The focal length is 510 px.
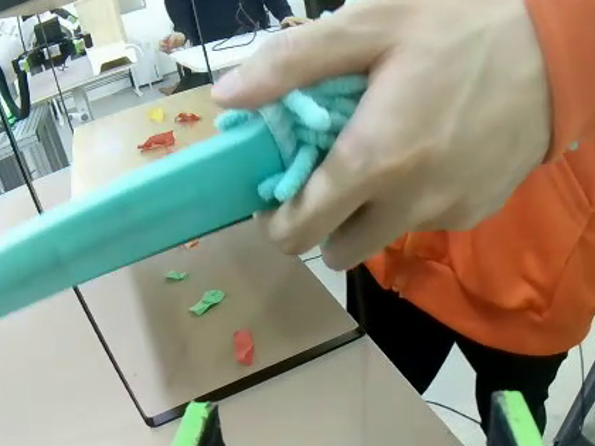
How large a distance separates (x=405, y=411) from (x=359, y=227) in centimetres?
23.3

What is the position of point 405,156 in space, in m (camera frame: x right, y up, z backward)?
(0.034, 0.021, -0.159)

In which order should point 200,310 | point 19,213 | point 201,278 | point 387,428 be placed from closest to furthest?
point 387,428
point 200,310
point 201,278
point 19,213

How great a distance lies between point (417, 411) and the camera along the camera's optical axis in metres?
0.358

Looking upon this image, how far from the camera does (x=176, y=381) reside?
43.6cm

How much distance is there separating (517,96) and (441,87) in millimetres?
30

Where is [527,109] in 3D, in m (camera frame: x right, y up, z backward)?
(0.080, 0.041, -0.164)

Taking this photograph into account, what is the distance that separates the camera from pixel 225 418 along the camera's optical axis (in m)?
0.387

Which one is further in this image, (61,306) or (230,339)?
(61,306)

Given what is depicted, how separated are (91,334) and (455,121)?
1.566ft

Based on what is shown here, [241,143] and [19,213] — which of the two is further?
[19,213]

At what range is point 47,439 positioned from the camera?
394 millimetres

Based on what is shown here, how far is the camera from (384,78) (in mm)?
159

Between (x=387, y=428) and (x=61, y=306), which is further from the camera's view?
(x=61, y=306)

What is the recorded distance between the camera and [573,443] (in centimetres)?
102.3

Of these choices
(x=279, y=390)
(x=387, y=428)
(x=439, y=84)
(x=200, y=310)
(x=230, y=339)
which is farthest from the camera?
(x=200, y=310)

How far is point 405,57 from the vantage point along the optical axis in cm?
15.8

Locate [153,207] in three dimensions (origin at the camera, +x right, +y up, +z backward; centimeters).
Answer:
(-5.2, 0.6, -18.1)

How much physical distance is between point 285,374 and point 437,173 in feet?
0.974

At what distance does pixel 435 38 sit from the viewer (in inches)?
6.16

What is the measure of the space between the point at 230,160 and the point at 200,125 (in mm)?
368

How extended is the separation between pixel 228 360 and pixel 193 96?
1.182ft

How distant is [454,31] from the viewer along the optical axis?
156 millimetres
